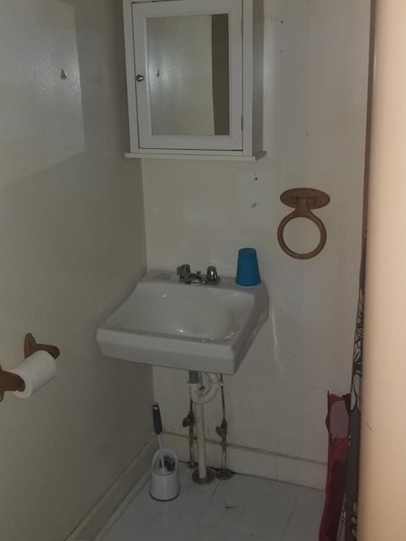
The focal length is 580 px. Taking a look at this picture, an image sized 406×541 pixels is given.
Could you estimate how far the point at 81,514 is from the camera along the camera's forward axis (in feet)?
6.46

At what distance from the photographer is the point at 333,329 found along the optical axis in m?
2.12

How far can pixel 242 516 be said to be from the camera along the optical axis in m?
2.19

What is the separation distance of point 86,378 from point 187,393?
60 cm

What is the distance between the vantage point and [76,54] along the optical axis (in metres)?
1.69

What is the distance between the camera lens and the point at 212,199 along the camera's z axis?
7.01 ft

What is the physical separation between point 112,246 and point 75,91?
1.82ft

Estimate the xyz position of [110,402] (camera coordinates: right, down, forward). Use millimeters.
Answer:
(-335, 475, 2109)

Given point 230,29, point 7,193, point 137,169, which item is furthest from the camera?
point 137,169

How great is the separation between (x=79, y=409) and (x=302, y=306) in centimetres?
86

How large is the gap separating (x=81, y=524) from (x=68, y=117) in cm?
132

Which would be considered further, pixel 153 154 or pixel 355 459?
pixel 153 154

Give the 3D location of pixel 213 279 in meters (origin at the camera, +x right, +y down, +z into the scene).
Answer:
(0.04, 0.03, 2.15)

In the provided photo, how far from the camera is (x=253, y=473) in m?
2.41

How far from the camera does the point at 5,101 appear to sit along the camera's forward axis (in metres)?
1.40

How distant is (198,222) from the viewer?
2185mm

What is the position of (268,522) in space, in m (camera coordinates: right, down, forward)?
(0.24, 0.91, 2.16)

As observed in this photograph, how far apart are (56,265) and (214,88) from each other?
78 centimetres

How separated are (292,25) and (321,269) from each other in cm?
83

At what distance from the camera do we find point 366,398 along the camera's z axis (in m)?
0.63

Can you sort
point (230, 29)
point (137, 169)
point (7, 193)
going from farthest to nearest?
1. point (137, 169)
2. point (230, 29)
3. point (7, 193)

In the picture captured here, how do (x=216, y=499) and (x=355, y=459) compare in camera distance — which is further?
(x=216, y=499)

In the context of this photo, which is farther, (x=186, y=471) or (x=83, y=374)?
(x=186, y=471)
